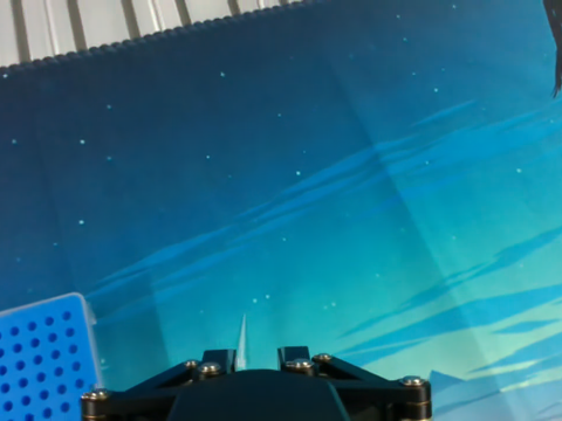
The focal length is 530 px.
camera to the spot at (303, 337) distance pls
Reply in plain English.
The spot at (303, 337) sits about 32.4 cm away.
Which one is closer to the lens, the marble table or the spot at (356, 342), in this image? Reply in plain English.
I don't see any marble table in this image.
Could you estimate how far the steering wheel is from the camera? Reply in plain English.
I can't tell, because I don't see any steering wheel.
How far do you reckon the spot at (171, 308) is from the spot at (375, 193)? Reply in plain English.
roughly 15.8 cm
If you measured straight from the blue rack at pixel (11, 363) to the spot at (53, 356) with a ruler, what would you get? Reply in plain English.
It comes to 2.1 cm.
